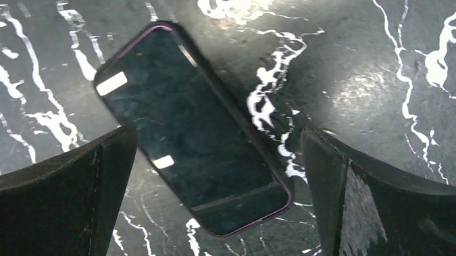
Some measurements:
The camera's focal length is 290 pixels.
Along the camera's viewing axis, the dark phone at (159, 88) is 0.191 m out.
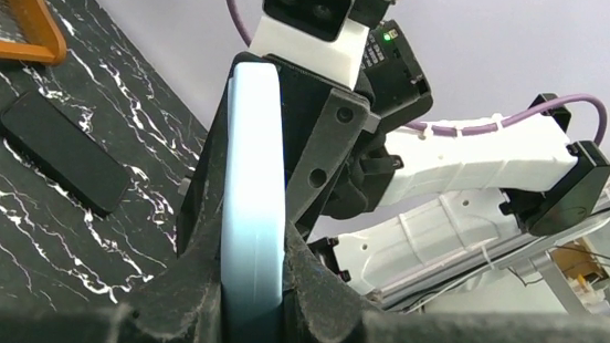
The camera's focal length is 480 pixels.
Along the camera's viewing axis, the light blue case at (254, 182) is 0.096 m out.
